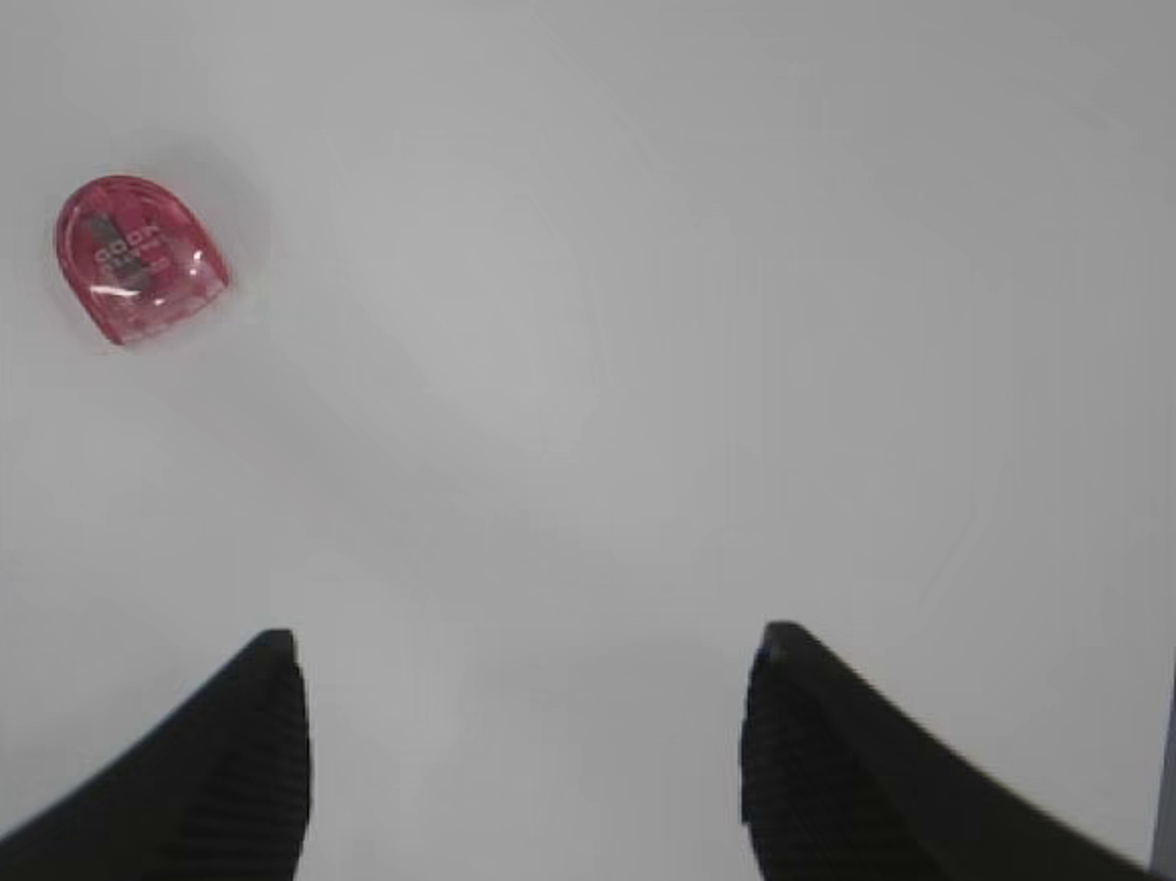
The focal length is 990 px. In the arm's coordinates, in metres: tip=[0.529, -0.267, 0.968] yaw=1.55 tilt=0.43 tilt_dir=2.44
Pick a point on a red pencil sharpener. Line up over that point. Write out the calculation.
Red pencil sharpener: at (138, 263)
Where the gripper would land: (344, 475)
Error right in the picture ≈ -0.053 m
Error up in the picture ≈ 0.060 m
Picture right, in the arm's axes = (cos(yaw), sin(yaw)) = (cos(1.55), sin(1.55)) = (0.021, 1.000)
Picture up, in the arm's axes = (-sin(yaw), cos(yaw)) = (-1.000, 0.021)
Move = error right * picture right + error up * picture up = -0.053 * (0.021, 1.000) + 0.060 * (-1.000, 0.021) = (-0.061, -0.052) m
Goal = tip + move = (0.529, -0.267) + (-0.061, -0.052) = (0.468, -0.319) m
Length of the move = sqrt((-0.061)^2 + (-0.052)^2) = 0.080 m
Lined up before moving (within 0.02 m)? 0.080 >= 0.02, so no
